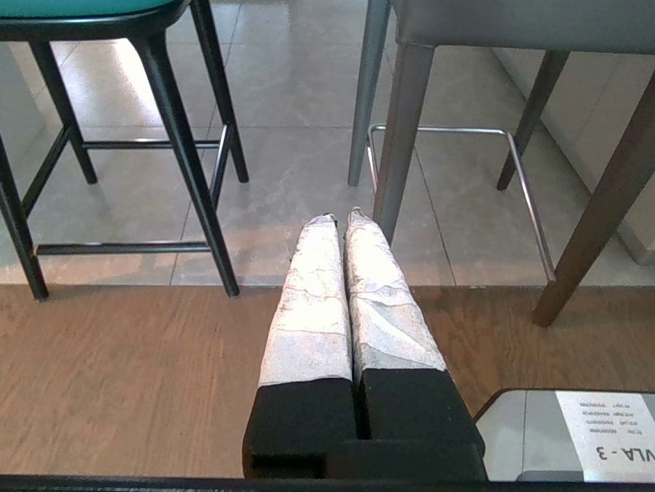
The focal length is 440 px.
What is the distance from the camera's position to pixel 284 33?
1657 mm

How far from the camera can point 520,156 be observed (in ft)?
3.338

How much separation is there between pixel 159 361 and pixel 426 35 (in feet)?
2.042

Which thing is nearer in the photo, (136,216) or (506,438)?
(506,438)

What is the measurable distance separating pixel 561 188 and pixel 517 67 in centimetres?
51.9

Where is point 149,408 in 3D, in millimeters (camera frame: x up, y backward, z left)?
(-256, -677, 281)

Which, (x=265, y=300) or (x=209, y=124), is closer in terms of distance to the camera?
(x=265, y=300)

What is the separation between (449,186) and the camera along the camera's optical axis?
1.062m

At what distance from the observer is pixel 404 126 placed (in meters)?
0.598

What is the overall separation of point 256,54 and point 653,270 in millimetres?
1315

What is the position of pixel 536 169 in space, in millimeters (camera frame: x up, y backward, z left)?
(185, -1111, -504)

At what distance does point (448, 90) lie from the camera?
1365 millimetres

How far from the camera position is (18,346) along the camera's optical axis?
0.731 metres

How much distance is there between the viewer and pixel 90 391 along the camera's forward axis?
0.687 meters

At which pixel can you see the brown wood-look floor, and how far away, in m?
[31,369], 0.706 m

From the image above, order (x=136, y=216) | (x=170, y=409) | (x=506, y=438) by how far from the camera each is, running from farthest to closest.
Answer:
(x=136, y=216), (x=170, y=409), (x=506, y=438)

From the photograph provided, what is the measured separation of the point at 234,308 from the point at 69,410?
308mm

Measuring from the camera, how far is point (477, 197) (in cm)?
103.2
